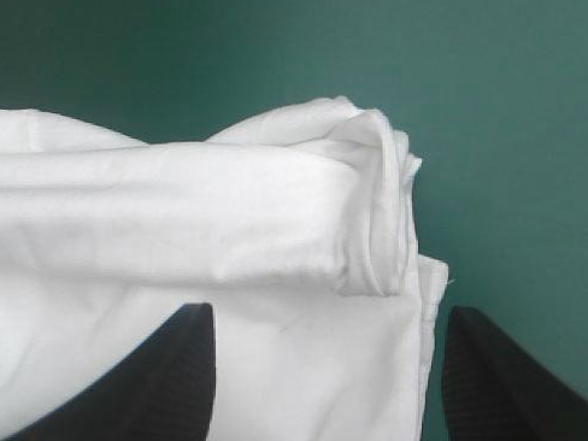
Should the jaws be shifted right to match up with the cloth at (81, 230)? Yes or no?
no
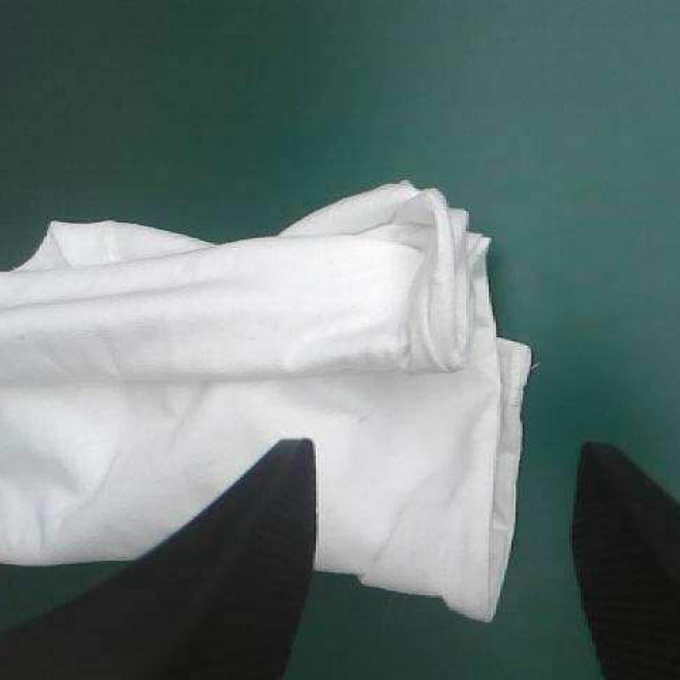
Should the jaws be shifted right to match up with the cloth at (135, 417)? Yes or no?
no
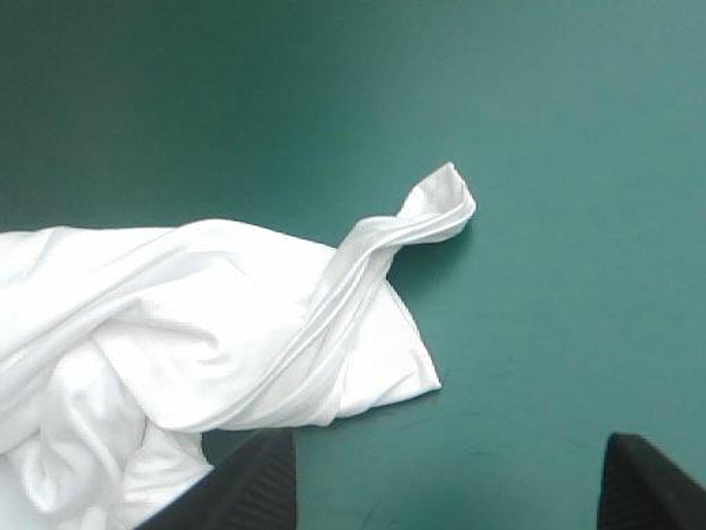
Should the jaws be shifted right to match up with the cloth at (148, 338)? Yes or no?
no
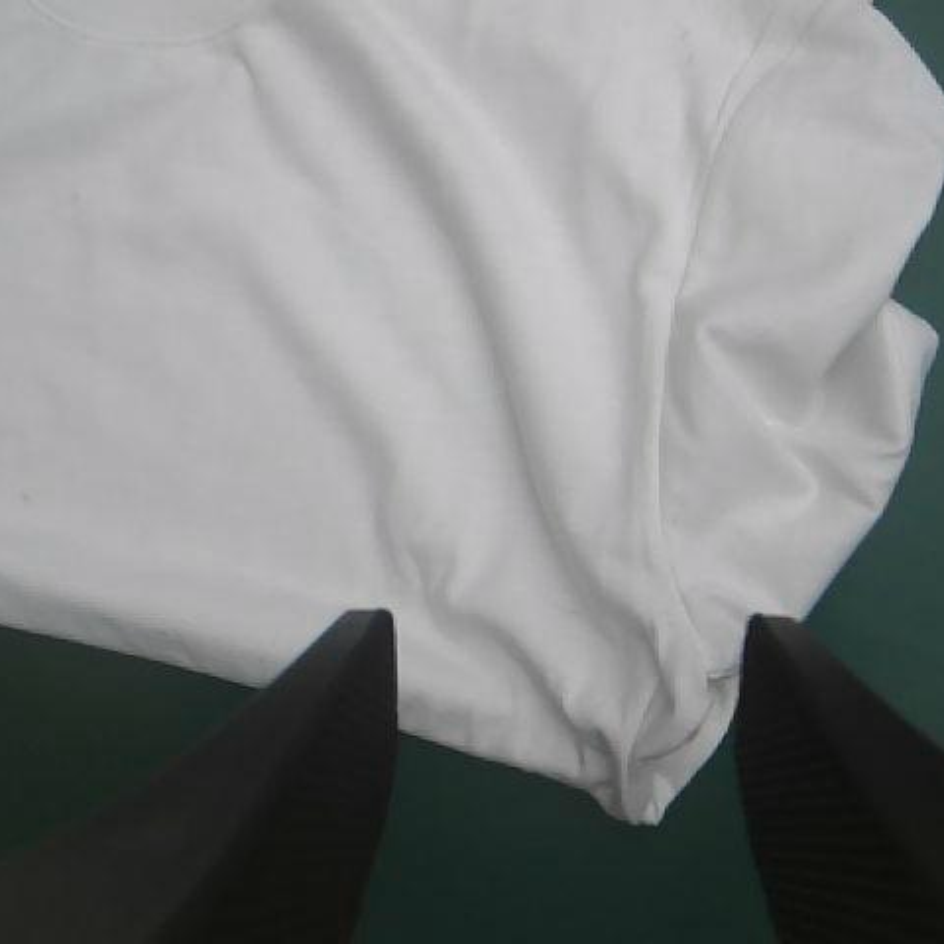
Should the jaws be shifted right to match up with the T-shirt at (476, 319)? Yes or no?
no
